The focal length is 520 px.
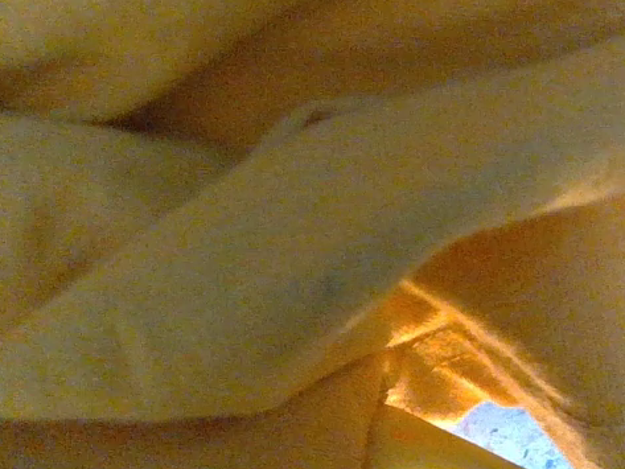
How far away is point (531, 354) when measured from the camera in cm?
6.3

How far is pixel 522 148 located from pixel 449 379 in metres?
0.06

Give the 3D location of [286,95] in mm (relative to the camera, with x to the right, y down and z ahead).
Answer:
(-3, -18, 69)

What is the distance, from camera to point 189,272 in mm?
56

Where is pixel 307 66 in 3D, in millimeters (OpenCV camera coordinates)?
(-1, -22, 69)

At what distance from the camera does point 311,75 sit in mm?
69

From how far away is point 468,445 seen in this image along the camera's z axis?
7.2 cm

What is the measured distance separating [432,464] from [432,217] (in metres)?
0.04

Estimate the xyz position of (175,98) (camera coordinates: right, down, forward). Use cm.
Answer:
(-1.8, -1.8, 7.1)

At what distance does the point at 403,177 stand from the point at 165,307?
28mm

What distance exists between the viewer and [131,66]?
66 millimetres

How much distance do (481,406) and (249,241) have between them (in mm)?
69

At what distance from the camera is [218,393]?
56mm

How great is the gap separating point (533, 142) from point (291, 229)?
0.087ft

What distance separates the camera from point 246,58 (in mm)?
69

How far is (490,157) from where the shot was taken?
5.2cm

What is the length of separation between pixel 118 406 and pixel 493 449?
8.0cm

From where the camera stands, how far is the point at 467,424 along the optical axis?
0.331ft
